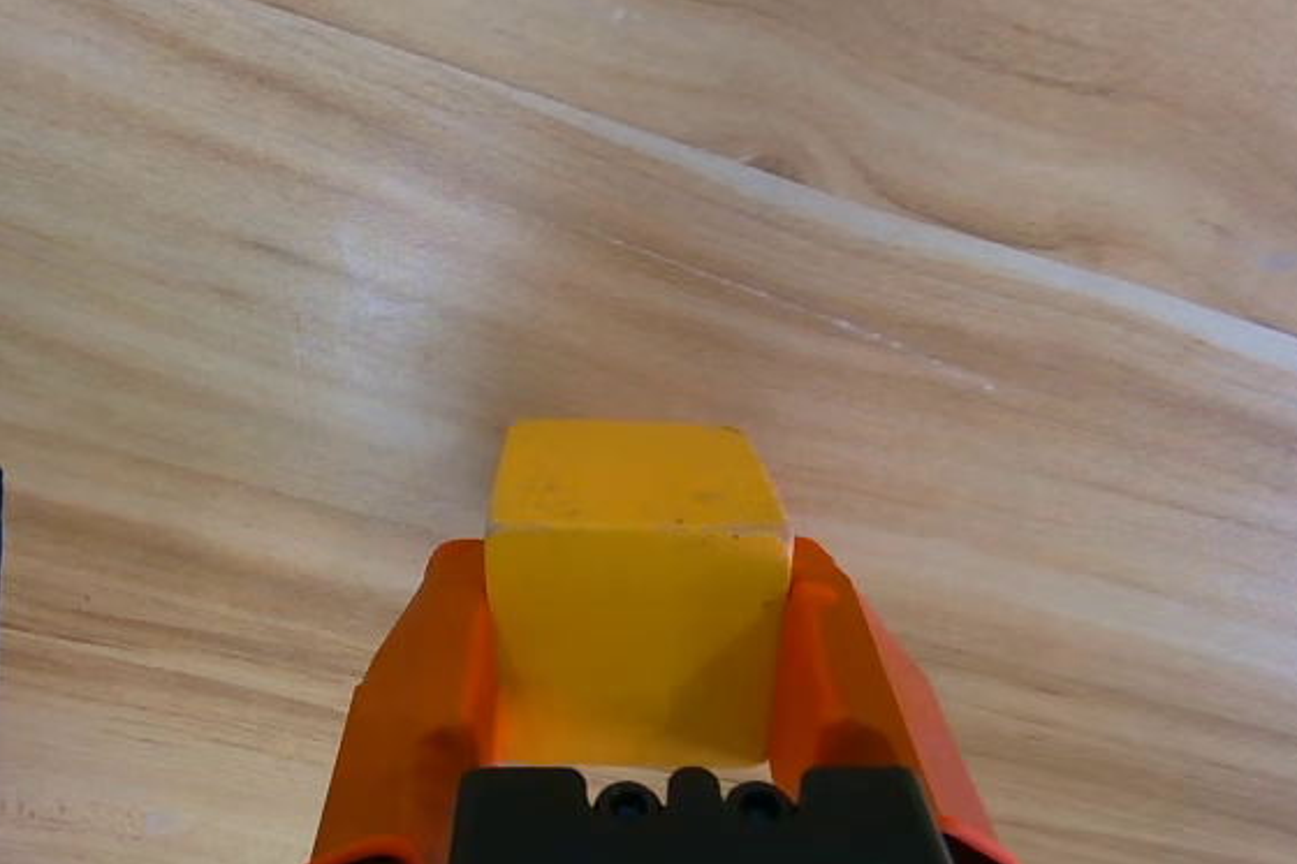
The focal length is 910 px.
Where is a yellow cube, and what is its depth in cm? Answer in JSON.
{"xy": [640, 536], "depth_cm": 11.9}
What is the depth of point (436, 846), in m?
0.09
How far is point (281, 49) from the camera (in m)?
0.14
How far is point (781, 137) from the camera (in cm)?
14.2
